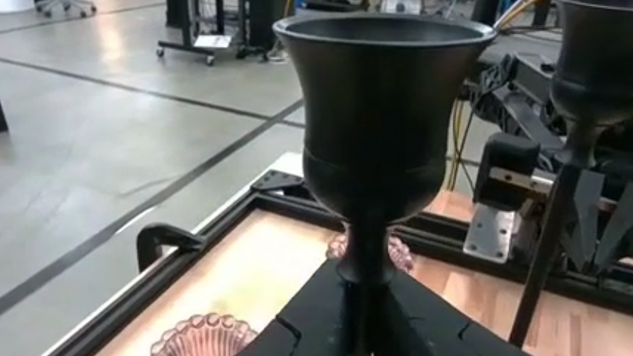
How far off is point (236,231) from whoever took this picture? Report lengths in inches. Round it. approximately 23 inches
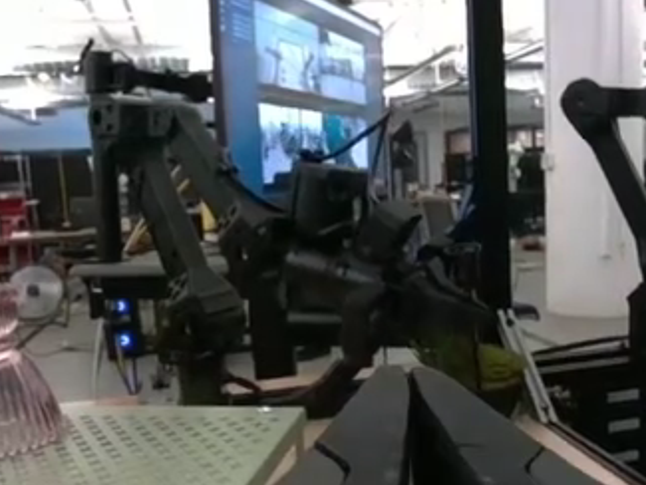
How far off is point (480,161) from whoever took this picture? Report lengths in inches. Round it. approximately 31 inches
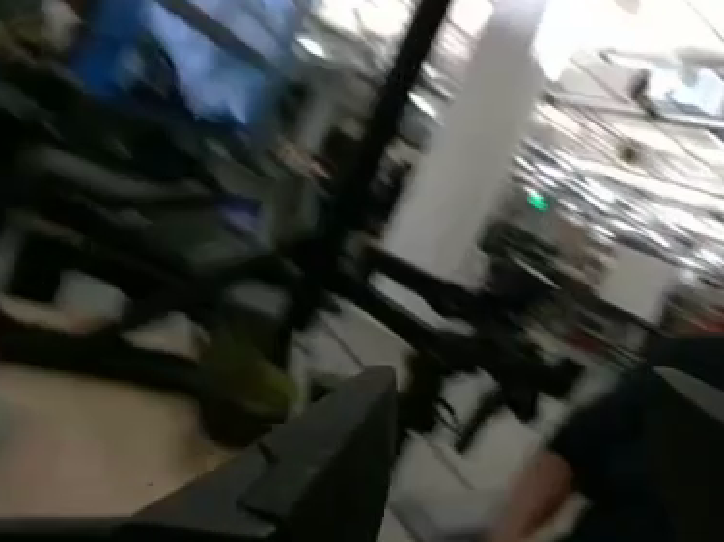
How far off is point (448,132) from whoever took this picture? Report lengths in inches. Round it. approximately 140 inches
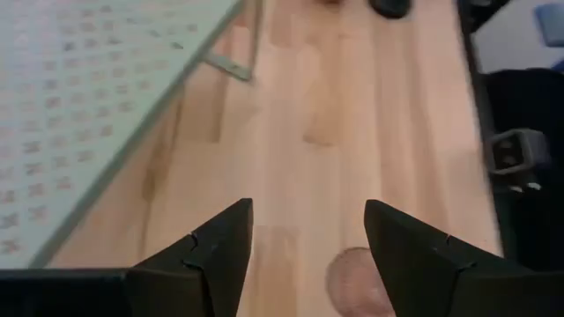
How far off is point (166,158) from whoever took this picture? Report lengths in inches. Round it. approximately 13 inches
